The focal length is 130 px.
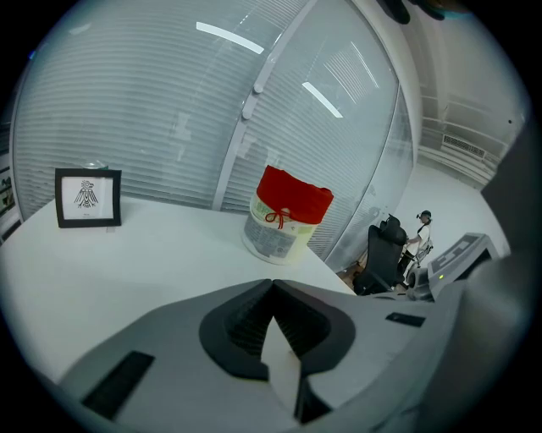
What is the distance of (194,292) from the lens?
15.5 cm

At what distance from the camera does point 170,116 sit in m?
0.254

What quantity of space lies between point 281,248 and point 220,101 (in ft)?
1.492

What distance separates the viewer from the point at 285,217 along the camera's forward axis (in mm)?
242

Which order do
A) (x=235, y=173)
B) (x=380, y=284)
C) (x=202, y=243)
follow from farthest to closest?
(x=380, y=284), (x=235, y=173), (x=202, y=243)

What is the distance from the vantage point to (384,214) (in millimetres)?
1696

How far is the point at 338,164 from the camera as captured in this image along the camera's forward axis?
2.143 feet

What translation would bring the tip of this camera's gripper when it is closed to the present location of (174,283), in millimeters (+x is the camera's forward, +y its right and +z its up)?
(40, -151, -50)

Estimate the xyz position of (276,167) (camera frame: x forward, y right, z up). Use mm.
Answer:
(493, 26, 192)

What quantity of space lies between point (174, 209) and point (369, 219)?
187.0 centimetres

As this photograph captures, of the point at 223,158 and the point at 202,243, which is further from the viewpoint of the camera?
the point at 223,158

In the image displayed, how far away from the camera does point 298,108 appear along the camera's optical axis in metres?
0.408

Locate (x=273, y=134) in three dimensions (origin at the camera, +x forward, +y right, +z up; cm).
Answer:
(42.3, 1.2, 29.3)

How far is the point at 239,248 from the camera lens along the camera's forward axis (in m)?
0.292

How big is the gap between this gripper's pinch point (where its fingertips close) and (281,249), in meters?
0.163

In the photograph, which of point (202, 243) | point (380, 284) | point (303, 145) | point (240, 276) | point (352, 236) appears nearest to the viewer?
point (240, 276)

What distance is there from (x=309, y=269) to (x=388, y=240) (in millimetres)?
1212

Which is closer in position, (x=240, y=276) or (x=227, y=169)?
(x=240, y=276)

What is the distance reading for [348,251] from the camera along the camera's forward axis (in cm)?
152.5

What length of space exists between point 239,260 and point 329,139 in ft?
2.144

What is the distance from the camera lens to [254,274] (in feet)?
0.780

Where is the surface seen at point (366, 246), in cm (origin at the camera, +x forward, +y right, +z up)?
(203.8, 181.6, -60.5)

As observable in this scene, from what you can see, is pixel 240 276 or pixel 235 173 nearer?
pixel 240 276

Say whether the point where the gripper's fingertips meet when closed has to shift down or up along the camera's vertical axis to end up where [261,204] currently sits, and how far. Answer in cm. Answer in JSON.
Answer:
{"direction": "up", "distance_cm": 7.5}

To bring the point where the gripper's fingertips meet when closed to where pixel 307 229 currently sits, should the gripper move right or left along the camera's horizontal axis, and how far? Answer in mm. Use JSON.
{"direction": "right", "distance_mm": 72}

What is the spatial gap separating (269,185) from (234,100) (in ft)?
1.067

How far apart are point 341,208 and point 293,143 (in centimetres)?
65.9
